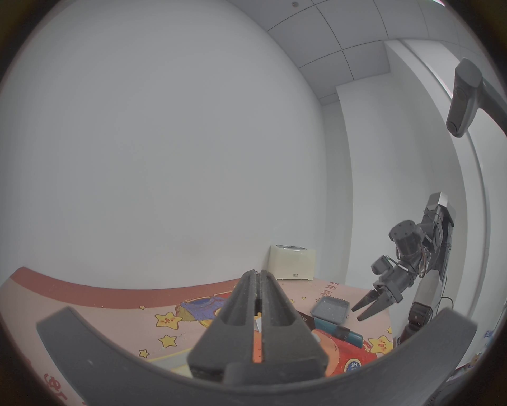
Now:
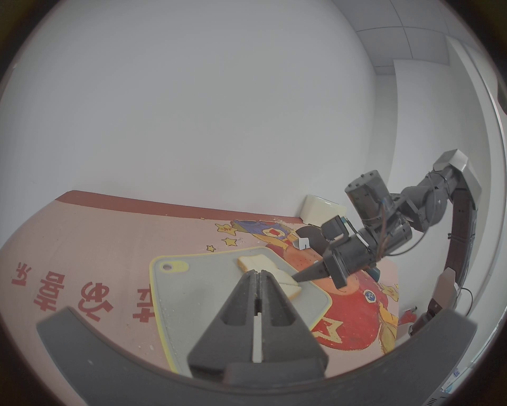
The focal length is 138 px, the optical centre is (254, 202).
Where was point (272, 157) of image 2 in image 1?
[219, 218]
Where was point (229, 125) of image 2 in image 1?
[161, 193]
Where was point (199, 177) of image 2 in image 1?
[135, 256]
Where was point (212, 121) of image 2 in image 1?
[141, 191]
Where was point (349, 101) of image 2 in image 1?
[298, 138]
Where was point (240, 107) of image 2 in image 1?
[172, 170]
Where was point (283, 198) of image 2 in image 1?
[243, 258]
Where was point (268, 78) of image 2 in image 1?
[204, 131]
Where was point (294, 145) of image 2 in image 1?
[244, 198]
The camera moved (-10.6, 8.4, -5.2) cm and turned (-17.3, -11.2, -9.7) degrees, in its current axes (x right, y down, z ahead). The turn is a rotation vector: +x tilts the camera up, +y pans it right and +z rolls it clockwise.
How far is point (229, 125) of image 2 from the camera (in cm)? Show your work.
In image 1: (161, 193)
Lens distortion: too large to triangulate
Depth by eye ≈ 45.2 cm
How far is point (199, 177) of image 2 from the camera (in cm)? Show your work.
In image 1: (135, 256)
Lens distortion: too large to triangulate
Depth by eye ≈ 45.1 cm
